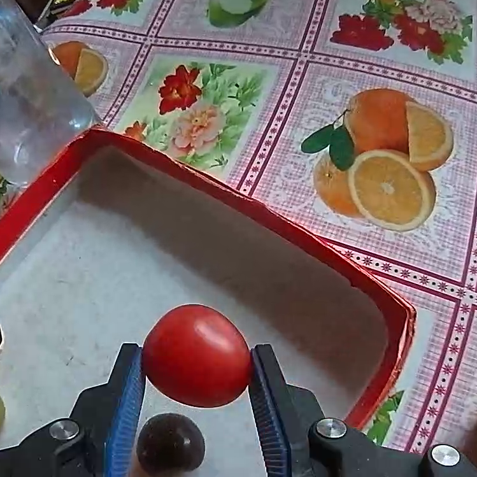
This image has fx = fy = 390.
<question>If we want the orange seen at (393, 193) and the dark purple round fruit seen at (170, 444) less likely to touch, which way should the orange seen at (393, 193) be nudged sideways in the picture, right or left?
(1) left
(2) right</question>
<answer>(2)</answer>
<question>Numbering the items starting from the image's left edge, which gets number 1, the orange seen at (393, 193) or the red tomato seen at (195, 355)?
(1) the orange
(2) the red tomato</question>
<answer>(2)</answer>
